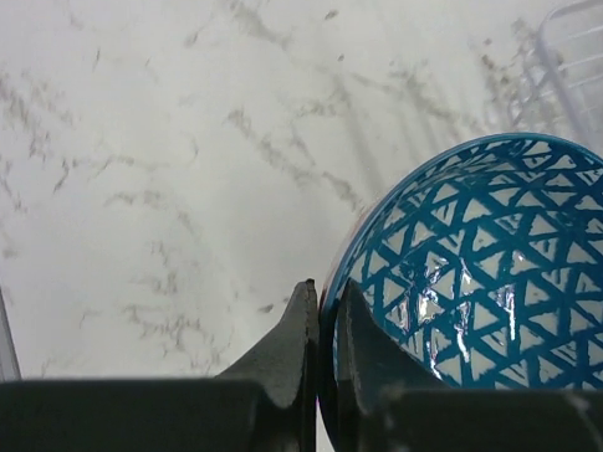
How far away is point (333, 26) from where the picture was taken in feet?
1.258

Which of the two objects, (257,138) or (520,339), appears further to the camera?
(257,138)

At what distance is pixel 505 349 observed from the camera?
0.176 m

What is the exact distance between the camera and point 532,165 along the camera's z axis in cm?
15.1

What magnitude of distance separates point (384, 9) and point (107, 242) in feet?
0.909

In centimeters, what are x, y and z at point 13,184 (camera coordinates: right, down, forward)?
(-20.8, -3.0, 36.6)

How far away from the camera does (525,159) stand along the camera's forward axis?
0.149m

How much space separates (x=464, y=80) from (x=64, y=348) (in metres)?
0.352

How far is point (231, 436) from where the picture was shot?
0.115ft

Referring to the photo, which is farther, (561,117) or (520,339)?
(561,117)

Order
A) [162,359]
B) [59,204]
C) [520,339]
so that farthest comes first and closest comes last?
[59,204] > [162,359] > [520,339]

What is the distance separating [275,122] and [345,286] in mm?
256

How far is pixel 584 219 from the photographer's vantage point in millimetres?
154

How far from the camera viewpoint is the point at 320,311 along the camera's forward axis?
11.8 centimetres

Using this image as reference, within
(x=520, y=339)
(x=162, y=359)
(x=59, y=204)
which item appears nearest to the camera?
(x=520, y=339)

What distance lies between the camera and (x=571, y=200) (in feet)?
0.505

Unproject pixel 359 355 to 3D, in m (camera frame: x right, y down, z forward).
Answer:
(0.011, 0.023, 0.087)

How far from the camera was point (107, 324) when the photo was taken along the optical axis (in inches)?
13.61

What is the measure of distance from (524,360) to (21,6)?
43.1 centimetres

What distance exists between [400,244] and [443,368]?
5.0cm

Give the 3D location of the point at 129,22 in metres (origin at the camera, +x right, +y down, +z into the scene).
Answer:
(-0.133, -0.158, 0.389)

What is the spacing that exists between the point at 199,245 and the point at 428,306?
0.706 feet

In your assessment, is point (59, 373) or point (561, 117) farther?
point (561, 117)
